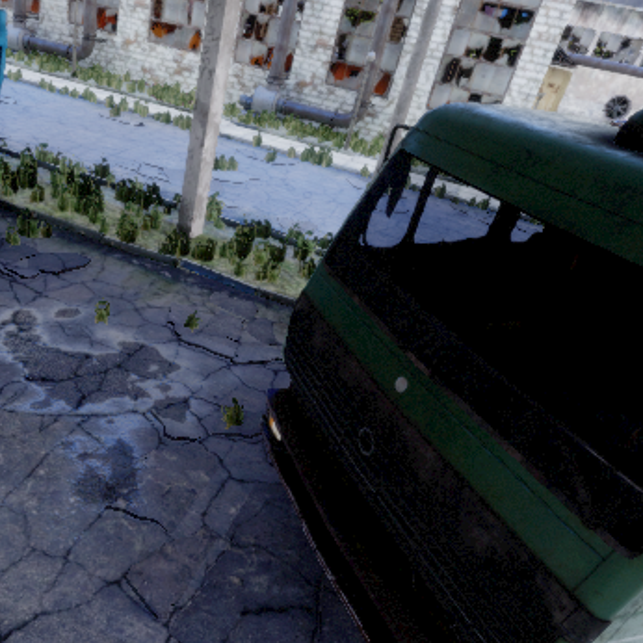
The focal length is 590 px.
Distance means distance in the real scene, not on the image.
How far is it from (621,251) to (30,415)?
5.32m

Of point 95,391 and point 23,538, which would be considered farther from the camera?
point 95,391

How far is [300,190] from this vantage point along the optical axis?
56.1 ft

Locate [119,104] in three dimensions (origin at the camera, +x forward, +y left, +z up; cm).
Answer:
(2150, 745, 781)

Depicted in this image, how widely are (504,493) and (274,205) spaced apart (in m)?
13.0

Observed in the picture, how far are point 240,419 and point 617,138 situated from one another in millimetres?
4314

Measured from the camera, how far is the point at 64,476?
5110 mm

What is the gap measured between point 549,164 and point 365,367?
1422 millimetres

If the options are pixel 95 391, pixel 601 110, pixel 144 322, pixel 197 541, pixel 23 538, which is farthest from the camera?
pixel 601 110

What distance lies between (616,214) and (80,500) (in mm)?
4451

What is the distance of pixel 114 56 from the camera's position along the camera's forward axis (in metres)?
29.4

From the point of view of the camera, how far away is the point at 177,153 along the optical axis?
1776 centimetres

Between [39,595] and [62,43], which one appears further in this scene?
[62,43]

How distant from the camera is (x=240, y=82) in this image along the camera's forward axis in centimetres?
2850

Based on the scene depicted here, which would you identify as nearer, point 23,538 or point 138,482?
point 23,538

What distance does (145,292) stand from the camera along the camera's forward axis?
8.96 meters

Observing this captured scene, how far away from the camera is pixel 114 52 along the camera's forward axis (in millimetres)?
29353

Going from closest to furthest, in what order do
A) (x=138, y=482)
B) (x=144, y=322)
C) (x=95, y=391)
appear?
(x=138, y=482) < (x=95, y=391) < (x=144, y=322)

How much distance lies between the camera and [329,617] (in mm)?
4585

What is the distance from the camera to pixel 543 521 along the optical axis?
262 centimetres

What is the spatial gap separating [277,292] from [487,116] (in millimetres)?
6648

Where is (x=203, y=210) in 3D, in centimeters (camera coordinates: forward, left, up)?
(1169, 239, 213)

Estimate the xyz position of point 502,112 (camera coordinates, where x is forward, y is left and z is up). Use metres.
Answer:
(4.02, -1.06, 1.26)
